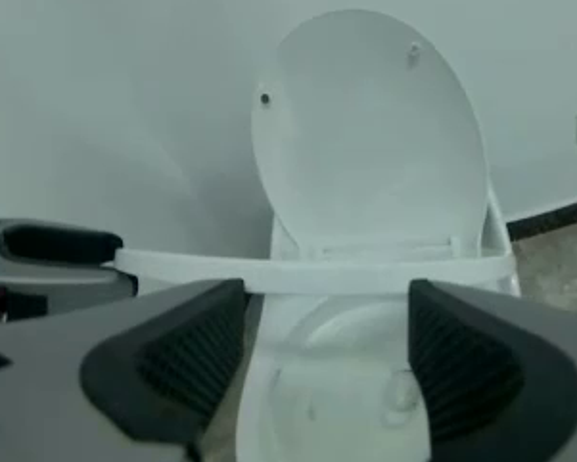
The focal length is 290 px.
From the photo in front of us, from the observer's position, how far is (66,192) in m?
0.643

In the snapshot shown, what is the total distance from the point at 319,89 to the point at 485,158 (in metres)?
0.262

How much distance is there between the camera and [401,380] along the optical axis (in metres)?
0.595

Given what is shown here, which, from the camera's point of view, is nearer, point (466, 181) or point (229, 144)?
point (466, 181)

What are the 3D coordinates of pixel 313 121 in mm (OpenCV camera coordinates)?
(38, -169, 429)

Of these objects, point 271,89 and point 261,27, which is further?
point 261,27

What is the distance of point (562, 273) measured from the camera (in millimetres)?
664

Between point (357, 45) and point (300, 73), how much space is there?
102mm

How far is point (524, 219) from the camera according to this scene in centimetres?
75.7

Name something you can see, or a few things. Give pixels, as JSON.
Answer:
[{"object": "seat", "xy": [315, 275]}]

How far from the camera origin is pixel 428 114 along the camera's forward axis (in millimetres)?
339

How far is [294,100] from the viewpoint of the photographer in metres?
0.423

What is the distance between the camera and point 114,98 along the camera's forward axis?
739mm

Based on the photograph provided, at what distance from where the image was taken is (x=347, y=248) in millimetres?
522

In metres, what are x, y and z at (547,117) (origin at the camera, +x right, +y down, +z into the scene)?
(0.675, -0.248, 0.541)

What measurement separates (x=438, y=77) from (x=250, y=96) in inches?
21.87

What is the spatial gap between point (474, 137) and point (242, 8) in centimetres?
62.0

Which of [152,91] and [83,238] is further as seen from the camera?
[152,91]
